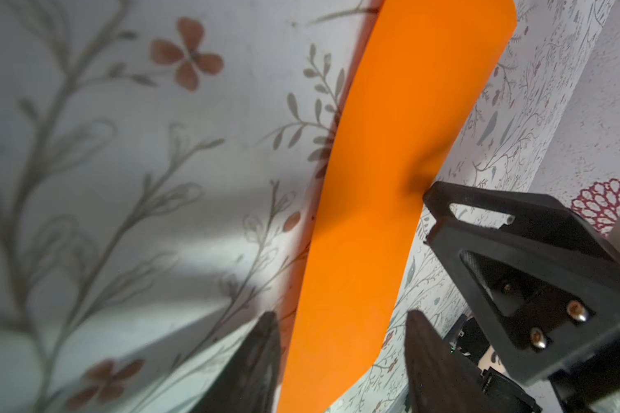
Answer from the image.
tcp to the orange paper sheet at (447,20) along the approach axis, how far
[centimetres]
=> 6.4 cm.
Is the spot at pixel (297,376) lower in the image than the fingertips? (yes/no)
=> Yes.
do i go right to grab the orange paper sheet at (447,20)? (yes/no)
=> Yes.
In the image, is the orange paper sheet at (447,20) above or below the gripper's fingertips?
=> Above.
